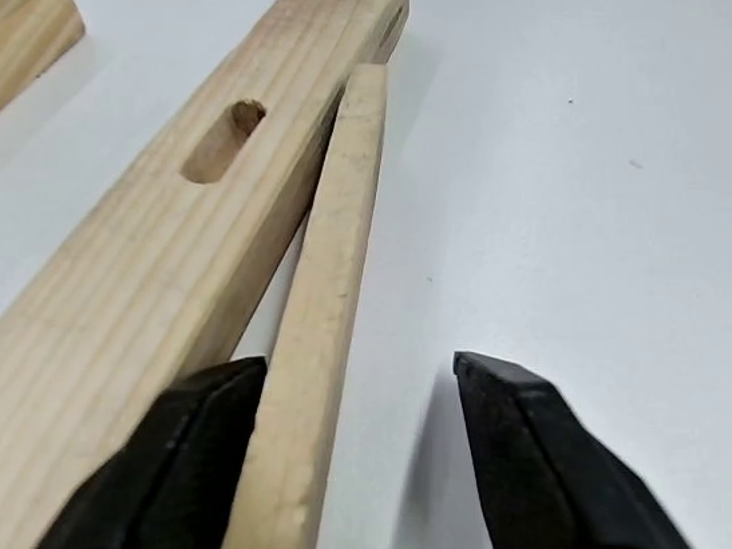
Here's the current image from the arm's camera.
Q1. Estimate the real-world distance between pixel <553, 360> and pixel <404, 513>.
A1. 5.6 cm

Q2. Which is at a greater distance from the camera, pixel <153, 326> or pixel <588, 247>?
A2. pixel <588, 247>

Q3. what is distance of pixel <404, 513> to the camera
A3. 8.8 cm

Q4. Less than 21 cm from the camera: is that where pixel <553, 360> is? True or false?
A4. true

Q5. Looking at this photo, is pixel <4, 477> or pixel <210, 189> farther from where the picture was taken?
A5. pixel <210, 189>

